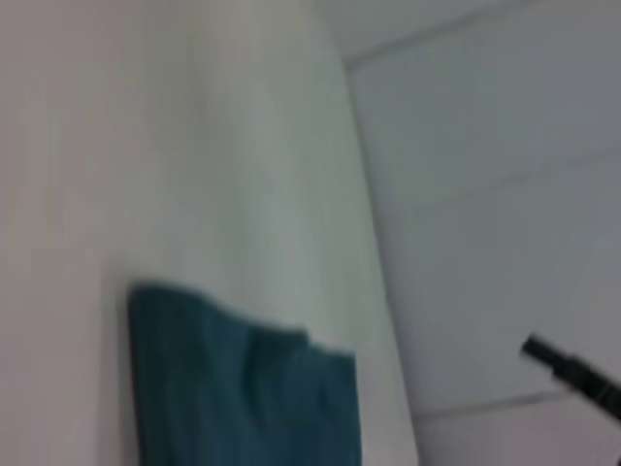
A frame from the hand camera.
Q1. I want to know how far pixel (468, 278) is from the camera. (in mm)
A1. About 1005 mm.

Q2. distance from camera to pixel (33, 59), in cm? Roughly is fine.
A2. About 33 cm.

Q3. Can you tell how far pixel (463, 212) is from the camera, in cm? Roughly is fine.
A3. About 105 cm.

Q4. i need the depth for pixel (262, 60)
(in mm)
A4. About 736 mm.

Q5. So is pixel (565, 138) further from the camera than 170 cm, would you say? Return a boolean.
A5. False

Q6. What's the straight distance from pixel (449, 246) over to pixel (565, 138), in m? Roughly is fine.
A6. About 0.27 m.

